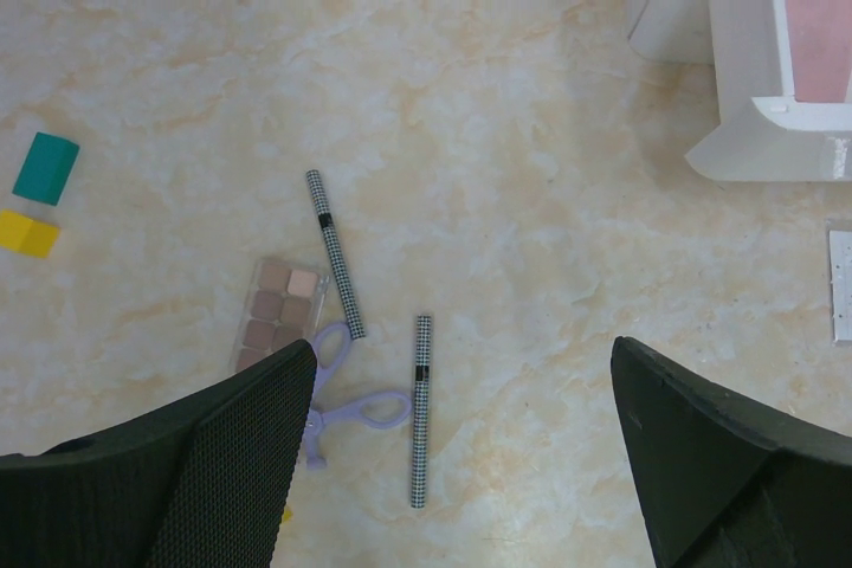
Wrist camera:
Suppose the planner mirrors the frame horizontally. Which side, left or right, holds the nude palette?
Right
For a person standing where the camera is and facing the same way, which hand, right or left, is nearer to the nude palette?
Left
